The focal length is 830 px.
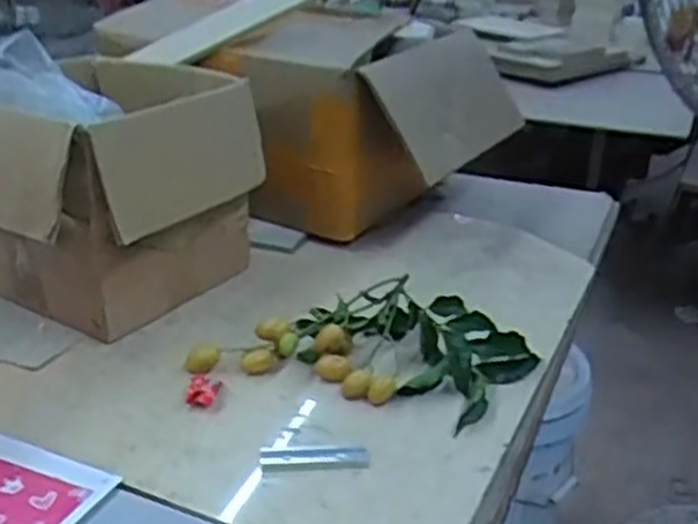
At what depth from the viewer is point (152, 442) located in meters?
0.624

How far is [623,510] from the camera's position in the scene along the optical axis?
160.4 centimetres

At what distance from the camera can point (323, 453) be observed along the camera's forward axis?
62.1cm

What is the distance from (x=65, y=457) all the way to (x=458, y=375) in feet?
1.028

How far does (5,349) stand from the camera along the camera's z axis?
0.746 meters

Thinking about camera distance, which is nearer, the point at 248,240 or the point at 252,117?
the point at 252,117

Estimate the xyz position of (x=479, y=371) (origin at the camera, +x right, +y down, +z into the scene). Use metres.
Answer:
(0.109, 0.091, 0.705)

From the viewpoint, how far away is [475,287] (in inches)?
34.25

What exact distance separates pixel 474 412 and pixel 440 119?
434 mm

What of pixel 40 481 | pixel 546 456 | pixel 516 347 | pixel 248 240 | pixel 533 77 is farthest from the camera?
pixel 533 77

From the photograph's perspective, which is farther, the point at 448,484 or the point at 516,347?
the point at 516,347

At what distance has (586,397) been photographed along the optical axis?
131.2 centimetres

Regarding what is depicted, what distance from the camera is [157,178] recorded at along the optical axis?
77.0 centimetres

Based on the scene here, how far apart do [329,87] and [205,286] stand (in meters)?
0.238

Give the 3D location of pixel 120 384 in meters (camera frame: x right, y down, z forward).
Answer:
(-0.194, 0.104, 0.701)

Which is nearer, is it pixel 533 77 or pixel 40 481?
pixel 40 481

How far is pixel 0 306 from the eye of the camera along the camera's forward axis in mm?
816

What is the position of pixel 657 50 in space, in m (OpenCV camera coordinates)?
(0.741, -0.510, 2.039)

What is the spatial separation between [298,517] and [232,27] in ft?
2.388

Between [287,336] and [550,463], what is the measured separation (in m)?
0.758

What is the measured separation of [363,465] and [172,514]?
0.141 meters

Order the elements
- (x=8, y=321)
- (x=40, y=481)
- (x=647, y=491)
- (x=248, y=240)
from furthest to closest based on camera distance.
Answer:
(x=647, y=491) → (x=248, y=240) → (x=8, y=321) → (x=40, y=481)

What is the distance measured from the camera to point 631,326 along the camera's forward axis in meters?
2.127
